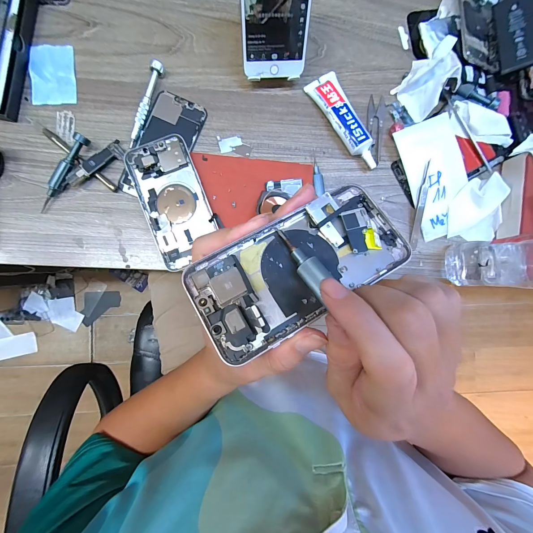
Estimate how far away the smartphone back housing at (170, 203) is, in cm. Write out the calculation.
Opposite edges: (142, 145), (190, 262)
Real span parallel to the image plane ~ 14.5 cm
Span in the image = sqrt((190 - 142)**2 + (262 - 145)**2) = 126 px
Focal length ~ 260 px
Depth = focal length * real span / span in the image = 260 * 14.5 / 126 = 29.9 cm
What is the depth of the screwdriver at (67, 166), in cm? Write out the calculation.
Opposite edges: (83, 136), (42, 212)
Real span parallel to the image plane ~ 10.6 cm
Span in the image = sqrt((83 - 42)**2 + (212 - 136)**2) = 86 px
Depth = focal length * real span / span in the image = 260 * 10.6 / 86 = 32.0 cm
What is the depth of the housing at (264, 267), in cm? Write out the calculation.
Opposite edges: (202, 324), (388, 218)
Real span parallel to the image plane ~ 14.2 cm
Span in the image = sqrt((388 - 202)**2 + (324 - 218)**2) = 214 px
Depth = focal length * real span / span in the image = 260 * 14.2 / 214 = 17.3 cm
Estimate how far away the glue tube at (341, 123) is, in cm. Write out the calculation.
Opposite edges: (318, 77), (372, 169)
Real span parallel to the image plane ~ 14.1 cm
Span in the image = sqrt((372 - 318)**2 + (169 - 77)**2) = 107 px
Depth = focal length * real span / span in the image = 260 * 14.1 / 107 = 34.3 cm
